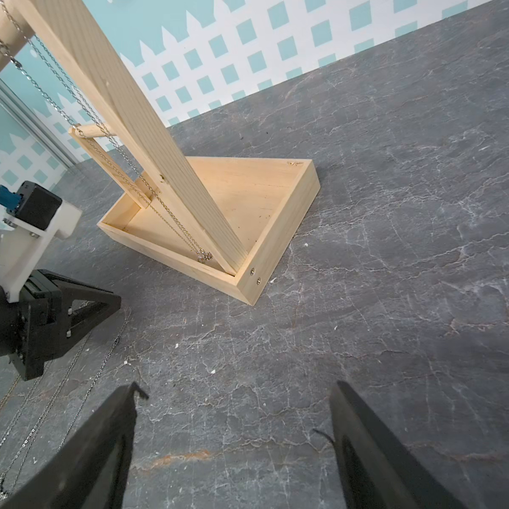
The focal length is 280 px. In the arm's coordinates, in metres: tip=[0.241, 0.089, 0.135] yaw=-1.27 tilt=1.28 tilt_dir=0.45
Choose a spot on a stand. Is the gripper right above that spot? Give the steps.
Stand: at (275, 229)
Where the gripper would land: (324, 474)
Error right in the image: about 0.001 m
Error up in the image: about 0.170 m
Image right, in the arm's axes = (cos(yaw), sin(yaw)) = (cos(-1.27), sin(-1.27)) = (0.296, -0.955)
Image up, in the arm's axes = (-sin(yaw), cos(yaw)) = (0.955, 0.296)
Move = error right * image right + error up * image up = 0.001 * (0.296, -0.955) + 0.170 * (0.955, 0.296) = (0.163, 0.049) m
Target = tip + move = (0.241, 0.089) + (0.163, 0.049) = (0.404, 0.138) m
Distance to move = sqrt(0.163^2 + 0.049^2) = 0.170 m
Lined up (within 0.02 m)? 0.170 >= 0.02, so no
